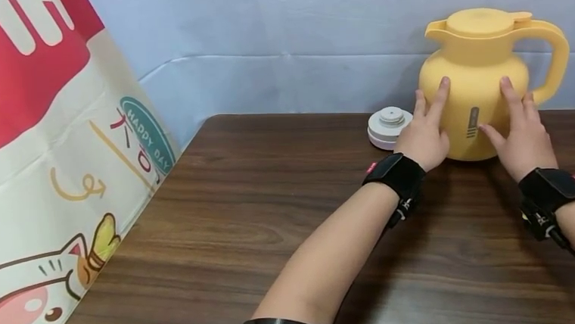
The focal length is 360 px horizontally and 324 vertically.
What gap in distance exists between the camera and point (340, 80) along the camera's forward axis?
0.685 m

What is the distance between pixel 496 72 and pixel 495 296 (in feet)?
1.036

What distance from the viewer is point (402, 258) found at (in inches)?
19.71

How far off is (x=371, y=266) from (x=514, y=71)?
358 mm

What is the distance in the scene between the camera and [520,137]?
427 mm

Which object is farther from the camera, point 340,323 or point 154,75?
point 154,75

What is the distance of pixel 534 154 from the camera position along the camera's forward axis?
412 mm

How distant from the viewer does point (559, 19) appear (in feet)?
1.613

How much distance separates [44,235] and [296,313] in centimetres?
37.7

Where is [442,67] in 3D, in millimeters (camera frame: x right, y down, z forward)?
(227, -153, 493)

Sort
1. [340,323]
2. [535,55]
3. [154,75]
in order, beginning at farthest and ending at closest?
[154,75] → [535,55] → [340,323]

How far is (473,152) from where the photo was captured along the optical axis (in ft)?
1.776

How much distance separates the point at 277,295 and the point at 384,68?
1.553 feet

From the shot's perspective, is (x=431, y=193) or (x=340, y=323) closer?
(x=340, y=323)

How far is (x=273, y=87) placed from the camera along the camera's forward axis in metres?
0.744

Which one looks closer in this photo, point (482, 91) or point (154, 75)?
point (482, 91)

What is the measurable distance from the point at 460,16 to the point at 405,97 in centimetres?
22.8

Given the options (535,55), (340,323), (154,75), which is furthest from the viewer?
(154,75)

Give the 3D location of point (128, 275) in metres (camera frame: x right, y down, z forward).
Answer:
(-0.229, 0.181, 0.596)

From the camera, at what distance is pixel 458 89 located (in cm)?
48.2

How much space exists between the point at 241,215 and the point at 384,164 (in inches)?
11.20

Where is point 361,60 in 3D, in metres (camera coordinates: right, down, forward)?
(0.136, -0.206, 0.634)

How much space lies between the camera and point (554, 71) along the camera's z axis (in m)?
0.456
